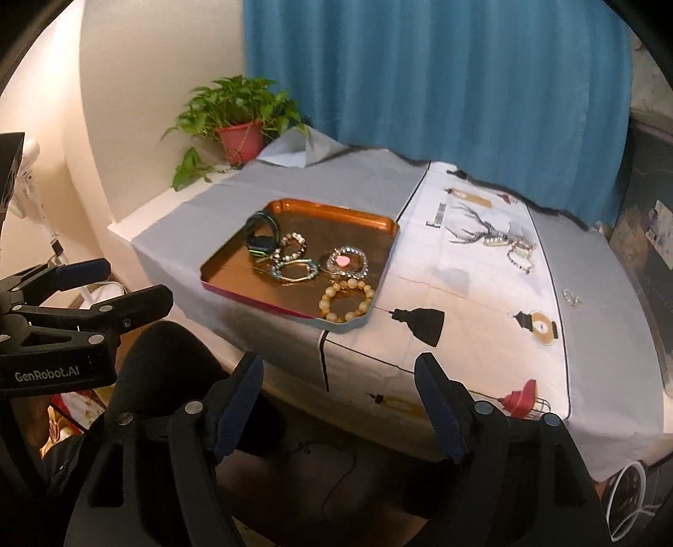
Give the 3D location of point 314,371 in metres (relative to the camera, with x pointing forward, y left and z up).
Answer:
(0.341, 0.031, -0.120)

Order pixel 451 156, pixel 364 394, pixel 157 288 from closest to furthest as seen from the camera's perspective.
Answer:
1. pixel 157 288
2. pixel 364 394
3. pixel 451 156

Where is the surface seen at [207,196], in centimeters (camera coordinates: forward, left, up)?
(57.2, 32.8, 22.2)

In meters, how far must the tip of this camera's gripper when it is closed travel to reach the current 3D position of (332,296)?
0.198

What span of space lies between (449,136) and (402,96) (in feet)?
0.616

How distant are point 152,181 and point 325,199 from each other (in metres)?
0.546

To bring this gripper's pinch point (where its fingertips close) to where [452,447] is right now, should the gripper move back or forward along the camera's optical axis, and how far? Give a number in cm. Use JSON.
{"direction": "back", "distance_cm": 6.4}

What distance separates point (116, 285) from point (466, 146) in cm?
165.9

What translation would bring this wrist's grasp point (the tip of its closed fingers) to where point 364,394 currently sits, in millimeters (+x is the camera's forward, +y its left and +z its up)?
(191, -34, -109)

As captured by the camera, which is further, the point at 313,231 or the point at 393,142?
the point at 393,142

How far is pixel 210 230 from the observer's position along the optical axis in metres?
0.449

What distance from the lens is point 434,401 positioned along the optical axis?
0.282 feet

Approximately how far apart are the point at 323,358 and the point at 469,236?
1.138ft

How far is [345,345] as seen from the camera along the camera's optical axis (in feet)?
0.908

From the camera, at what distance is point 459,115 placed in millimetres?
578

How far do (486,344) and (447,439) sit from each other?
24.7 centimetres

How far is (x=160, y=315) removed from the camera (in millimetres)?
118

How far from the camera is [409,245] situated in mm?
410

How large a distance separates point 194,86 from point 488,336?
38.21 inches

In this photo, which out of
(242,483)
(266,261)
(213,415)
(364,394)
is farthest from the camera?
(242,483)

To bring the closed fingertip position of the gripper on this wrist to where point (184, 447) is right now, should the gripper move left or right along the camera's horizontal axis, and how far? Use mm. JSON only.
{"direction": "left", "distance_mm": 43}

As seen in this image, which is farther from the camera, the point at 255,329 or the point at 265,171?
the point at 265,171

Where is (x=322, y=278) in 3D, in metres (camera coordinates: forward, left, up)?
(0.353, 0.020, 0.008)

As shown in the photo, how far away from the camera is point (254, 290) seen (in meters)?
0.339

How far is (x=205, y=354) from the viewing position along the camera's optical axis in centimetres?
33.4

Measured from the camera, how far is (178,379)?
0.257 meters

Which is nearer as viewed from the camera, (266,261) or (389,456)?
(266,261)
